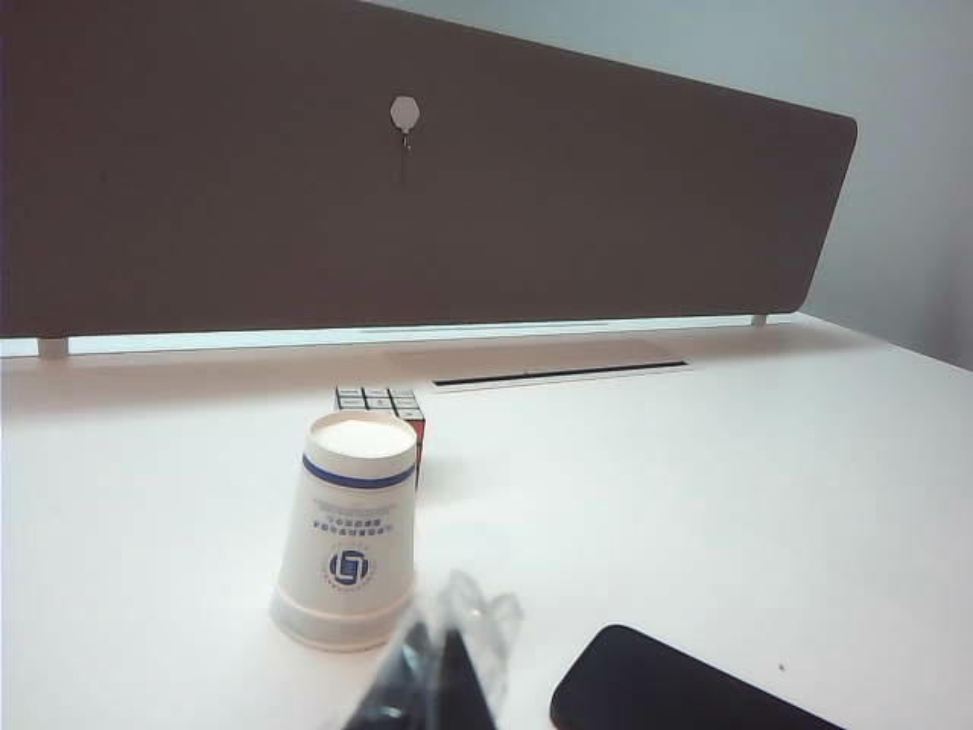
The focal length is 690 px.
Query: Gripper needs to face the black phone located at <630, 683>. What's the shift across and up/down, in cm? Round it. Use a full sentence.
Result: You point straight at the black phone located at <630, 683> after moving 7 centimeters to the right and 22 centimeters down.
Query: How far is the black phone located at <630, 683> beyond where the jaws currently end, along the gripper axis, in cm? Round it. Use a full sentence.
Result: The axial distance from the jaws to the black phone located at <630, 683> is 16 centimeters.
